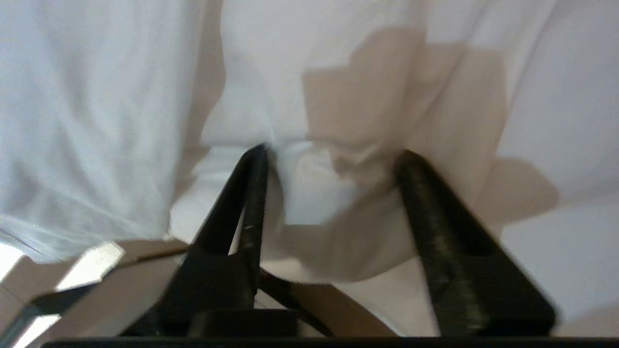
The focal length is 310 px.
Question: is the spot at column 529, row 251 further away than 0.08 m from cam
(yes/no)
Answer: Yes.

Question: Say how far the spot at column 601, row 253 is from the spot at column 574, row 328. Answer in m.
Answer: Roughly 0.040 m.

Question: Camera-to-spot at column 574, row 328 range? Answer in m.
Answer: Roughly 0.155 m.

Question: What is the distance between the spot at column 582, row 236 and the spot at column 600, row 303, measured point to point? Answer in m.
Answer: Roughly 0.036 m.

